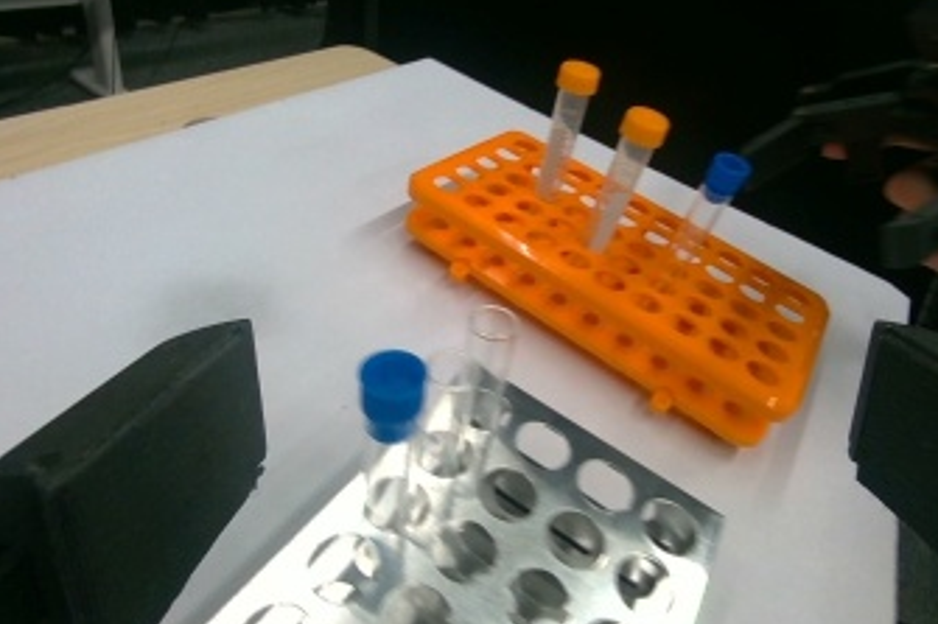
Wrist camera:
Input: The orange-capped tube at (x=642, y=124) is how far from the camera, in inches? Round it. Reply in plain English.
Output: The z-distance from the camera to the orange-capped tube at (x=642, y=124) is 11 inches.
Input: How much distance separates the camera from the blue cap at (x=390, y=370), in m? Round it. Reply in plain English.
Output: In this image, the depth of the blue cap at (x=390, y=370) is roughly 0.14 metres.
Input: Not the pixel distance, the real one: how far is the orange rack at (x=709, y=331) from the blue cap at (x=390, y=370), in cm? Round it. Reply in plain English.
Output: The segment joining the orange rack at (x=709, y=331) and the blue cap at (x=390, y=370) has a length of 22 centimetres.
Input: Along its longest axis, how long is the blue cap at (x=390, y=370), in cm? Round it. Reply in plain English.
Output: Based on the photo, the length of the blue cap at (x=390, y=370) is estimated at 2 centimetres.
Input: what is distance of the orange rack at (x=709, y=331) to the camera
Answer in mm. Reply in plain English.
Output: The range from the camera to the orange rack at (x=709, y=331) is 315 millimetres.
